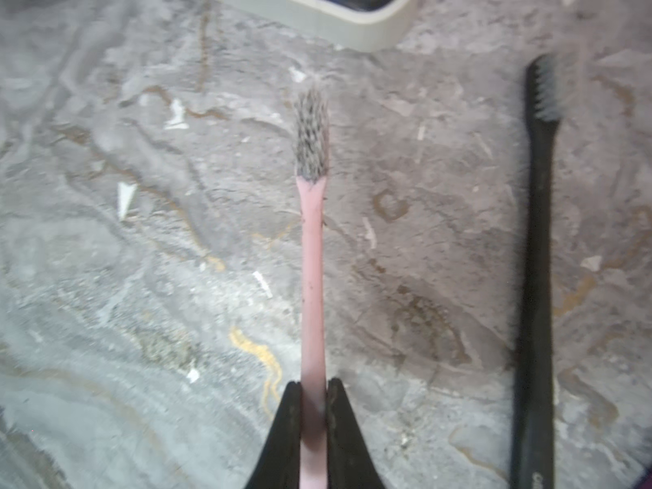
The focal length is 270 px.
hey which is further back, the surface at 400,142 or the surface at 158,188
The surface at 158,188, it's more distant.
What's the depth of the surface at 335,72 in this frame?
About 11.0 cm from the camera.
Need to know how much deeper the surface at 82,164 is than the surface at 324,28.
Roughly 3.2 cm.
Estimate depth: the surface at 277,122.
Its depth is about 11.7 cm.
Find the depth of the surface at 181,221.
Roughly 13.4 cm from the viewpoint.
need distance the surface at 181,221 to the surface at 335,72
Approximately 9.6 cm.
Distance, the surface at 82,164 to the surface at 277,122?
It's about 11.1 cm.
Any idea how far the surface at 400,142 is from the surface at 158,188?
About 11.7 cm.
